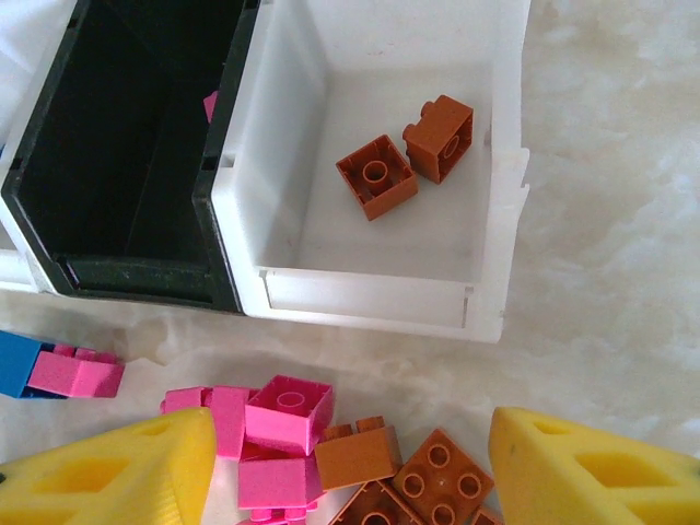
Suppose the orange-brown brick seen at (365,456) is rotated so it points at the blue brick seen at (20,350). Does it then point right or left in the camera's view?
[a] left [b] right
a
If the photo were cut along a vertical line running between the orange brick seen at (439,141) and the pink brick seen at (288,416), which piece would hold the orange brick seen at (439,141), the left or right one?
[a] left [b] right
b
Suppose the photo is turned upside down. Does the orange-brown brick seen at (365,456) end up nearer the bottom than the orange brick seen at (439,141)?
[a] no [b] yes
a
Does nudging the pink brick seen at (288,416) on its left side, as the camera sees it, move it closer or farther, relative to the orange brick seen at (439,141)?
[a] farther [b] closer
b
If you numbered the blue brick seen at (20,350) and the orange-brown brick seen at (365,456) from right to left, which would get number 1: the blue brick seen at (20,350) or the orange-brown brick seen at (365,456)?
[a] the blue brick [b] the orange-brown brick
b
